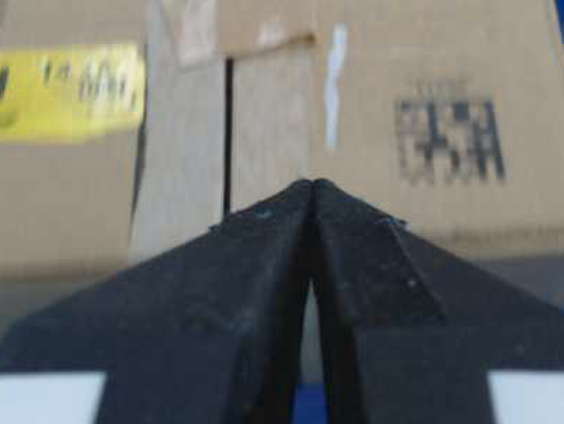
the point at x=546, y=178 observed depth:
0.24 m
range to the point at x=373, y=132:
0.25 m
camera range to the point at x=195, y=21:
0.27 m
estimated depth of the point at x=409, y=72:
0.26 m
